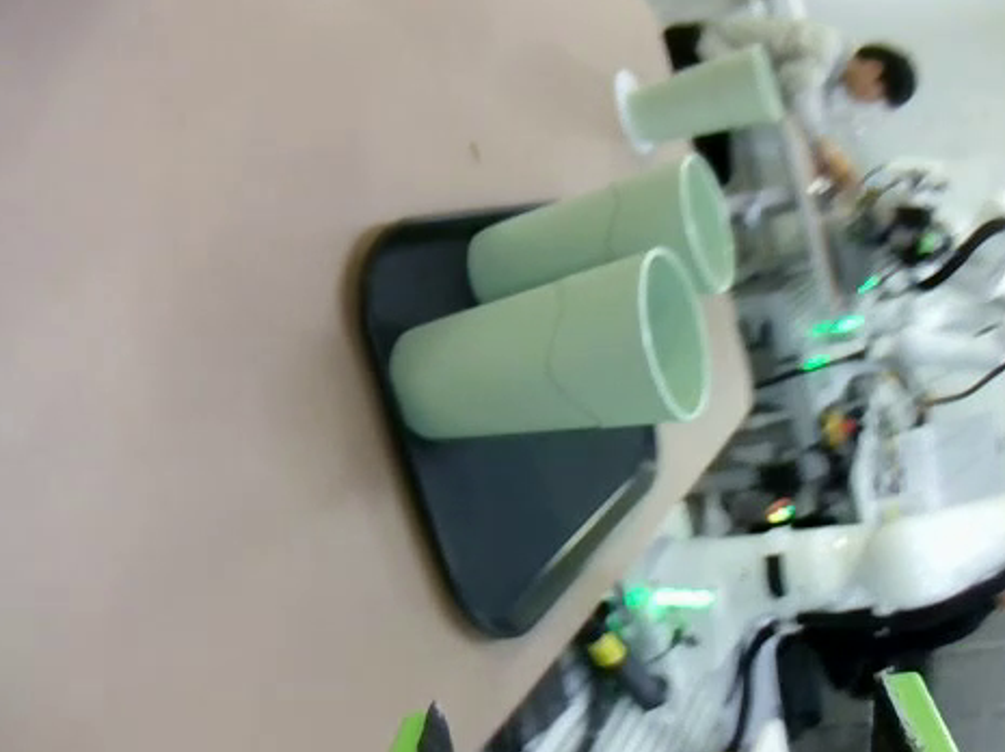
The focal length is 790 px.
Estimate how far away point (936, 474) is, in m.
2.324
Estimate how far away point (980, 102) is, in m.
4.493
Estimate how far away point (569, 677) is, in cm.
80.7
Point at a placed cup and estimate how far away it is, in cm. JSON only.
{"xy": [673, 206], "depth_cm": 43.0}
